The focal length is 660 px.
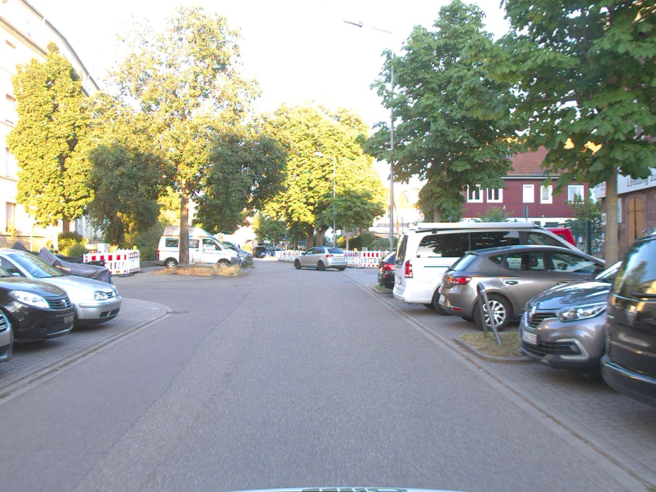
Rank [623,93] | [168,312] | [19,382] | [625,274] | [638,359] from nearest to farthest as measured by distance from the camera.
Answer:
[638,359], [625,274], [19,382], [623,93], [168,312]

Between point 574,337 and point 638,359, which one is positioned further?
point 574,337

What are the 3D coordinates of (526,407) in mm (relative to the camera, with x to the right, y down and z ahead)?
(1949, 1512, 6532)

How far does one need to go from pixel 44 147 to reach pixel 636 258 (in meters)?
32.5

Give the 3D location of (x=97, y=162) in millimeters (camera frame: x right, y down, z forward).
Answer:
(-10953, -3768, 31270)

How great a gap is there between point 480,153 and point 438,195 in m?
2.15

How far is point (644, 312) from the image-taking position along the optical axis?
5.21 metres

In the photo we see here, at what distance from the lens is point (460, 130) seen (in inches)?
803

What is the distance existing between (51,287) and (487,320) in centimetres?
682

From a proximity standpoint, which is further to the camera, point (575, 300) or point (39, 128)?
point (39, 128)

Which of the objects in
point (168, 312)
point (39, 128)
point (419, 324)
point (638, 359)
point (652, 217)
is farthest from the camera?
point (39, 128)

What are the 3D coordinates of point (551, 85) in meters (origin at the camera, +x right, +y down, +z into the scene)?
(3.60, -2.46, 10.70)

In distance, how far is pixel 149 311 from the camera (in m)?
16.2

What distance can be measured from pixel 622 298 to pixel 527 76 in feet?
16.6

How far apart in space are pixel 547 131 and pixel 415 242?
4.72 metres

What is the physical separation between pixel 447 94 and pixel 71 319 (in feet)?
49.4

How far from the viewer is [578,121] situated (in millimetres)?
9503

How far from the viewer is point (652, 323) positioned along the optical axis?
5.14m

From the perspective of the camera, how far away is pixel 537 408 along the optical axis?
21.4 ft

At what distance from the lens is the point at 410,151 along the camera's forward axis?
20.6m

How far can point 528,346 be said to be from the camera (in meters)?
7.87

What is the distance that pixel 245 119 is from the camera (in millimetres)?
35876

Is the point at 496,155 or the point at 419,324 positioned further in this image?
the point at 496,155
